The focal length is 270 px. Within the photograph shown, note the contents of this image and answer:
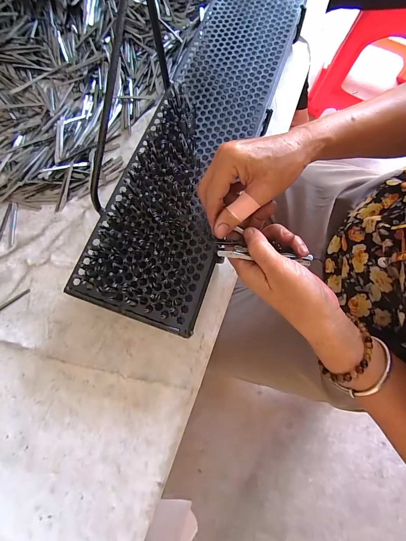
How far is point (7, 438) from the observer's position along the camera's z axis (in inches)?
14.07

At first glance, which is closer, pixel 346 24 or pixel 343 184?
pixel 343 184

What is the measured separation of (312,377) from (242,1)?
0.585 m

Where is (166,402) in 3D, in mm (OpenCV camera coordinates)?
(-38, 141, 345)

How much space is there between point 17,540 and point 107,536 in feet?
0.292

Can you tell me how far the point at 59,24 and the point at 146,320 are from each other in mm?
560

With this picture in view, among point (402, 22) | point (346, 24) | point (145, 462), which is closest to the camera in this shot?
point (145, 462)

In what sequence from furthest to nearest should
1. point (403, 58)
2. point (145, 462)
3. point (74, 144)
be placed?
1. point (403, 58)
2. point (74, 144)
3. point (145, 462)

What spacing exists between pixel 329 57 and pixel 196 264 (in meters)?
1.187

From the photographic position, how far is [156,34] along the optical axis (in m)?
0.282

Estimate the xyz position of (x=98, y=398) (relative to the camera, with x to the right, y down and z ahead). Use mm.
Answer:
(-116, 138, 352)

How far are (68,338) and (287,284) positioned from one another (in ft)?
0.916

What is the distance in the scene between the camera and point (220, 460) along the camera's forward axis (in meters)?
0.907

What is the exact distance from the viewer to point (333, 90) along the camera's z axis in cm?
93.3

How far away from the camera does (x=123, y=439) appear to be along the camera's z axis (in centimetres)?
34.7

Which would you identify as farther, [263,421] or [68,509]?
[263,421]

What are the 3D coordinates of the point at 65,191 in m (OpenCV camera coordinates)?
(-0.198, -0.121, 0.394)

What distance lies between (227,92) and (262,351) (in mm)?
372

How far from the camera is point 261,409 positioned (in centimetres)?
89.9

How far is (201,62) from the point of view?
352 mm

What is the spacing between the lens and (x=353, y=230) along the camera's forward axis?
34.3 centimetres

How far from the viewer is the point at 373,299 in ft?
1.041

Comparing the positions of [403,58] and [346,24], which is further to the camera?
[403,58]
